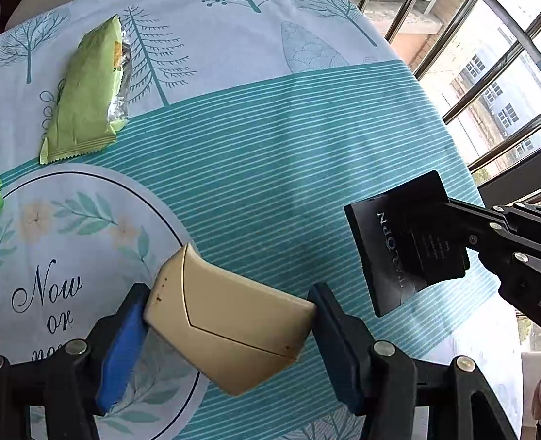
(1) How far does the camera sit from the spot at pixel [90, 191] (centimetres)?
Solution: 16.1 centimetres
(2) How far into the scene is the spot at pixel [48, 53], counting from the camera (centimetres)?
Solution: 18.3 centimetres
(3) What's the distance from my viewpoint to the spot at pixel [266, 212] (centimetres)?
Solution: 17.8 centimetres
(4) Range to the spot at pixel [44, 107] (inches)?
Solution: 6.7 inches
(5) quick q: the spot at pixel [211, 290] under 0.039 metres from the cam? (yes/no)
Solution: no
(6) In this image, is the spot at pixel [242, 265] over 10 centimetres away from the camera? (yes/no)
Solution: yes
